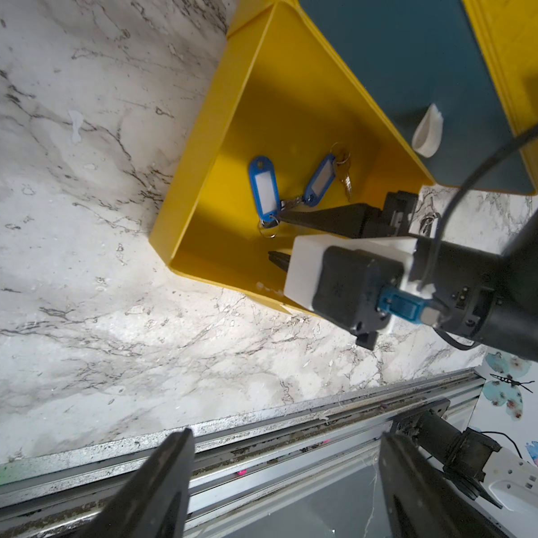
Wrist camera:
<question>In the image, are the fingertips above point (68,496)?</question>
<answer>yes</answer>
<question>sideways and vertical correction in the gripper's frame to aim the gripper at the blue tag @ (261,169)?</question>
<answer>0.018 metres left, 0.051 metres up</answer>
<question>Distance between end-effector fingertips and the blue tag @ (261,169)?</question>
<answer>0.185 metres</answer>
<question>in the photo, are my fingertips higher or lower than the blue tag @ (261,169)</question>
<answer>lower</answer>
